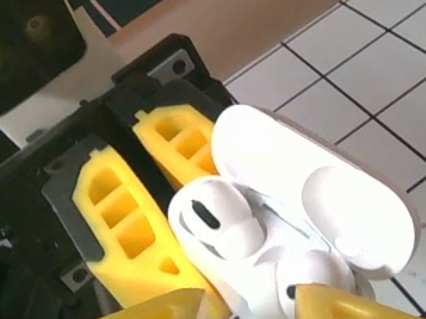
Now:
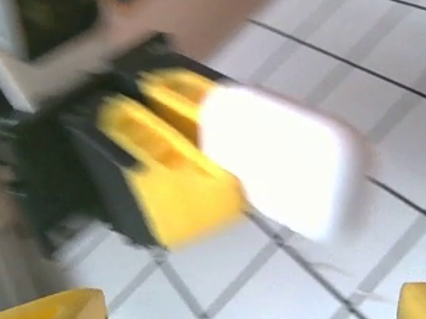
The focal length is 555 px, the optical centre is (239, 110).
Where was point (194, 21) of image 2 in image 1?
out of view
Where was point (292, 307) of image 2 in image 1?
hidden
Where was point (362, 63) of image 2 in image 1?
out of view
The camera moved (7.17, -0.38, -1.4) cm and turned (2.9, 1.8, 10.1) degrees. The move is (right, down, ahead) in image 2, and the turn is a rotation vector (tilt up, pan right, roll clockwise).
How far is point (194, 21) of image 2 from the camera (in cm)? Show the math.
In image 1: out of view, so can't triangulate
Estimated depth: about 82.6 cm
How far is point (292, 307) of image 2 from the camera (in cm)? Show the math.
In image 1: hidden, so can't triangulate
Estimated depth: about 47.2 cm
